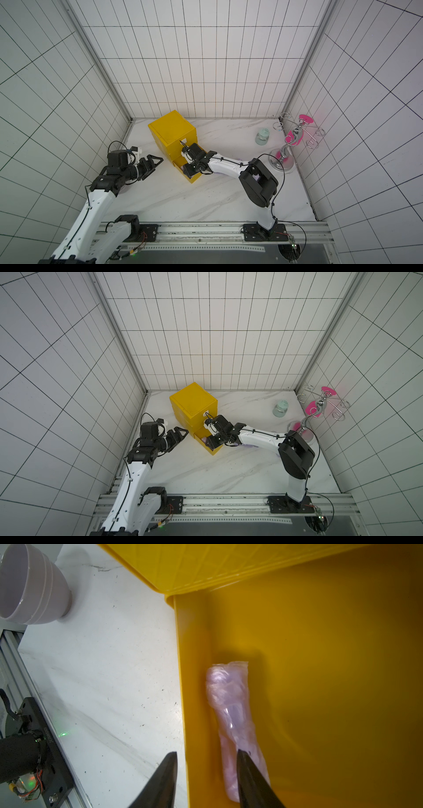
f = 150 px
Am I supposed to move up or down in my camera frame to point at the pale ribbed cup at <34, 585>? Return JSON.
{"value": "up"}

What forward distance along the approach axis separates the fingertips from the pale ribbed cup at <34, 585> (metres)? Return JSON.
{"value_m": 0.182}

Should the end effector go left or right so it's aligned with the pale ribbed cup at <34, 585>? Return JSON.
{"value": "left"}

